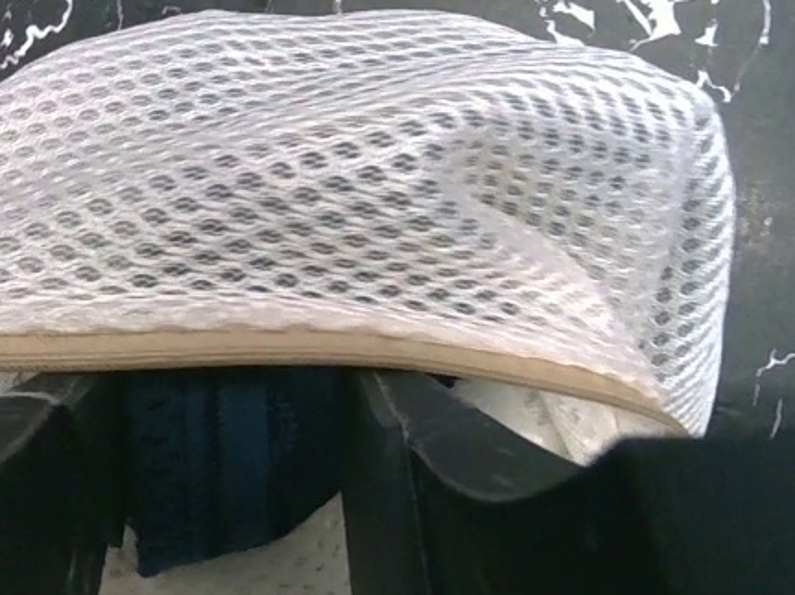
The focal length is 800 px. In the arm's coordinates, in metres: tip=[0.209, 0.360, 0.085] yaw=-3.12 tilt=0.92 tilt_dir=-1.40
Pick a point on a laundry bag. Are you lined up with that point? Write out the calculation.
Laundry bag: at (393, 190)
Going straight down, the gripper lands at: (235, 331)
Gap right in the image ≈ 0.031 m
Gap up in the image ≈ 0.024 m
Image right, in the arm's axes = (cos(yaw), sin(yaw)) = (cos(-3.12), sin(-3.12)) = (-1.000, -0.022)
Image up, in the arm's axes = (-sin(yaw), cos(yaw)) = (0.022, -1.000)
Move = gap right * image right + gap up * image up = 0.031 * (-1.000, -0.022) + 0.024 * (0.022, -1.000) = (-0.030, -0.025) m
Goal = tip + move = (0.209, 0.360) + (-0.030, -0.025) = (0.179, 0.335) m
Distance to move = sqrt((-0.030)^2 + (-0.025)^2) = 0.039 m
Lined up (within 0.02 m)? 0.039 >= 0.02, so no
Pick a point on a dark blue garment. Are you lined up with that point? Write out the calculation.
Dark blue garment: at (235, 430)
Going straight down, the gripper lands at: (235, 331)
Gap right in the image ≈ 0.006 m
Gap up in the image ≈ -0.012 m
Image right, in the arm's axes = (cos(yaw), sin(yaw)) = (cos(-3.12), sin(-3.12)) = (-1.000, -0.022)
Image up, in the arm's axes = (-sin(yaw), cos(yaw)) = (0.022, -1.000)
Move = gap right * image right + gap up * image up = 0.006 * (-1.000, -0.022) + (-0.012) * (0.022, -1.000) = (-0.006, 0.012) m
Goal = tip + move = (0.209, 0.360) + (-0.006, 0.012) = (0.203, 0.372) m
Distance to move = sqrt((-0.006)^2 + 0.012^2) = 0.013 m
Lined up (within 0.02 m)? 0.013 < 0.02, so yes
